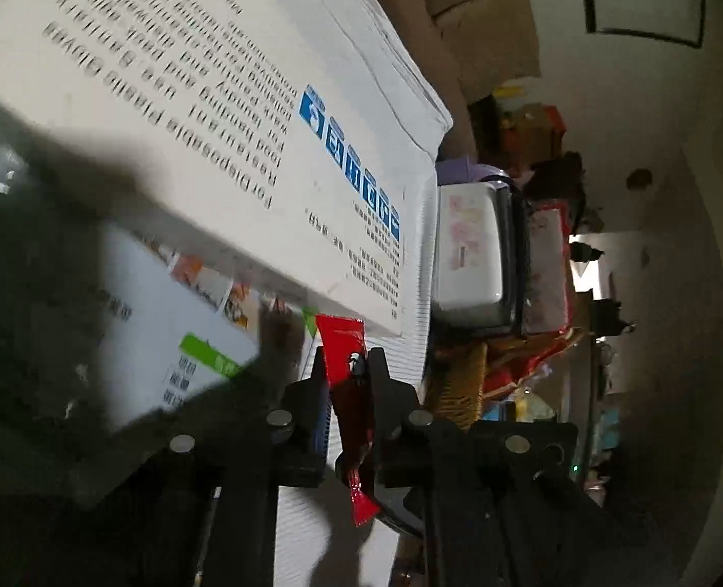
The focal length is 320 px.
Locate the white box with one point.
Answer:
(228, 115)

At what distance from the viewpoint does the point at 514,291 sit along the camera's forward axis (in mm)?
318

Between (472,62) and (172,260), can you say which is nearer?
(172,260)

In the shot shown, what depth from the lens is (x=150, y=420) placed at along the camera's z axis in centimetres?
8.0

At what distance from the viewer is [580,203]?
203.5cm

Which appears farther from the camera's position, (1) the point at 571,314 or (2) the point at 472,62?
(2) the point at 472,62

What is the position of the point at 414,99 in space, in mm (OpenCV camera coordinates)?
(66, -232, 329)

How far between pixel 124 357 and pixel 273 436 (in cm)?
5.0

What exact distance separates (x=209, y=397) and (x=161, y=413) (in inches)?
0.84

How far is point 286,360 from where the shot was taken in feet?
0.471

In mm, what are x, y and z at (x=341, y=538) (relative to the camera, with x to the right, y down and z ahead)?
(-13, 193, 194)

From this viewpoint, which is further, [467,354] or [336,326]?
[467,354]

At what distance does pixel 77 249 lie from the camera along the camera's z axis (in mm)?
59

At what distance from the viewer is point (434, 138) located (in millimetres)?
374

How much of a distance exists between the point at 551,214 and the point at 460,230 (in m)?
0.178

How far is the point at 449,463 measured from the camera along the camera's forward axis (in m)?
0.066

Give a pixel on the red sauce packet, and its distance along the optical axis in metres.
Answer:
(347, 381), 0.115 metres

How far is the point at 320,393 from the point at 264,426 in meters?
0.024

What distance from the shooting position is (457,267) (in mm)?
328
